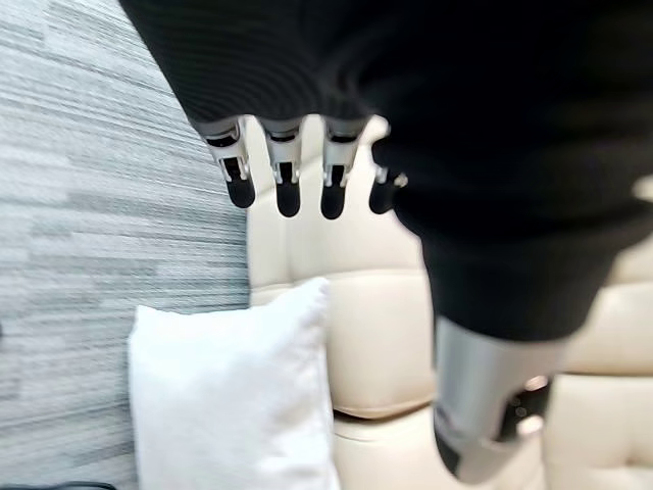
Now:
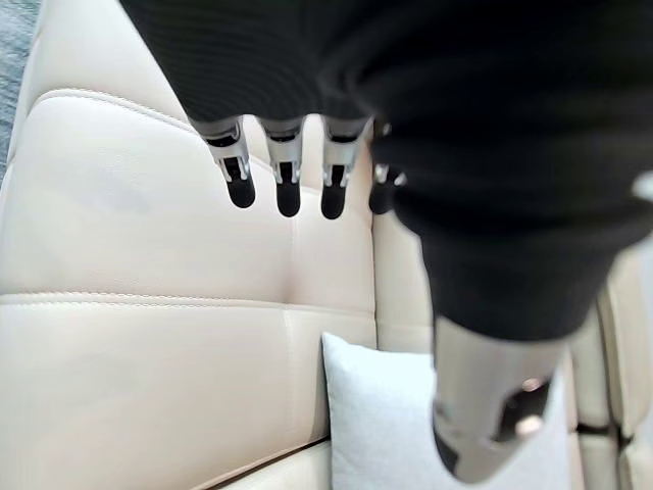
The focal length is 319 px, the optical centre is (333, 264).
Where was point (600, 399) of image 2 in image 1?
out of view
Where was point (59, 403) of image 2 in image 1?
[401, 326]
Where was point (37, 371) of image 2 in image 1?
[388, 309]
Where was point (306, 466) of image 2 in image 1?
hidden
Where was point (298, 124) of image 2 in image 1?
on the gripper
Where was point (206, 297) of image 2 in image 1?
hidden
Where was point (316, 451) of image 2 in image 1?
hidden
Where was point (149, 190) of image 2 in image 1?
hidden
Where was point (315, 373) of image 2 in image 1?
hidden
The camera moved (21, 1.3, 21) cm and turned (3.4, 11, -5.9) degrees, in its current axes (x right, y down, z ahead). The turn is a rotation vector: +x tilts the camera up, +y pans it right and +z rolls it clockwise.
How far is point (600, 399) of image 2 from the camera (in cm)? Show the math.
Match in image 1: out of view, so can't triangulate
Depth ≈ 63.5 cm
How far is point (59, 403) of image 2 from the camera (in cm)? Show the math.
Match in image 1: (401, 326)
Lens distortion: small
Corrected for the turn = (401, 326) rotated by (-3.4, -11, 5.9) degrees = (332, 348)
Disparity in x = 332 − 59 = 273 px
Pixels from centre = 332 − 333 = -1 px
Depth = (focal length × move right − pixels from centre × move ahead) / disparity = (319 × 21 − (-1) × 21) / 273 = (6699 − (-21)) / 273 = 6720 / 273 = 24.6 cm
